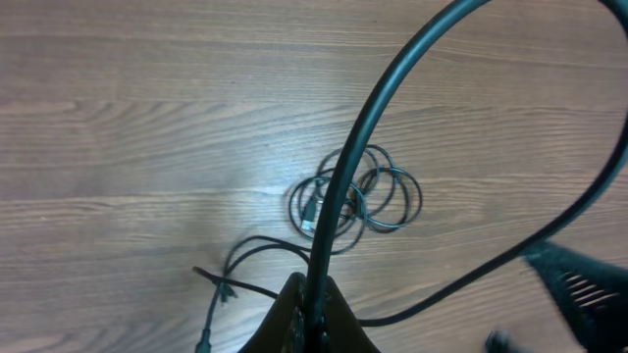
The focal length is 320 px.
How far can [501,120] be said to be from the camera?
557 mm

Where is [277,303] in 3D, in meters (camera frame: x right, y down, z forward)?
(-0.009, 0.029, 0.073)

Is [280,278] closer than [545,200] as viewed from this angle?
Yes

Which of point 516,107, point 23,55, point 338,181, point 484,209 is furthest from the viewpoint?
point 516,107

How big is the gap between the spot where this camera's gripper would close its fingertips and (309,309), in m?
0.021

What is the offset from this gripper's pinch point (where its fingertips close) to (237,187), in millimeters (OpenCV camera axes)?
(-105, -19, 345)

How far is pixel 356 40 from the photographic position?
1.659 ft

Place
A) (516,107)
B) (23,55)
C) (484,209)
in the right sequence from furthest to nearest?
(516,107) > (484,209) > (23,55)

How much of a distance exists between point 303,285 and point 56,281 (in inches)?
17.27

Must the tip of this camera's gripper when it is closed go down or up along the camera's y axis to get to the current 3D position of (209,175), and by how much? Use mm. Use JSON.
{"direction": "up", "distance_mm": 36}

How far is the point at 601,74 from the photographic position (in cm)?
62.7

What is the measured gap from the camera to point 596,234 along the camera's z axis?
583mm

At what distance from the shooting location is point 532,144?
0.568m

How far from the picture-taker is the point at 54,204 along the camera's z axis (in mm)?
386

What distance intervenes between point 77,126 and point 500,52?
0.680m

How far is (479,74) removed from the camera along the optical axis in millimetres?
556

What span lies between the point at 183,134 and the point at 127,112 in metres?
0.075

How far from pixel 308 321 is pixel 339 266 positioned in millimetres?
403

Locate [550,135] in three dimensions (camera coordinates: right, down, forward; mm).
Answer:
(434, -76, 580)

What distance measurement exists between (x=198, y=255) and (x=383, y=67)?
0.395 m

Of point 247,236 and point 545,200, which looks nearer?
point 247,236

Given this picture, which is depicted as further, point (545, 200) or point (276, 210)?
point (545, 200)

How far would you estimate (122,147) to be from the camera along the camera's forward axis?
410 millimetres

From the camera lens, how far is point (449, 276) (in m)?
0.504

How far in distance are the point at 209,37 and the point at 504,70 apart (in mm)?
507

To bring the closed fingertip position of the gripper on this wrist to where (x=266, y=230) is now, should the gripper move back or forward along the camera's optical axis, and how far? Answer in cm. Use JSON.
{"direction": "forward", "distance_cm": 34.8}

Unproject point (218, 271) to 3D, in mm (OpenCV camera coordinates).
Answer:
(-129, 125, 423)
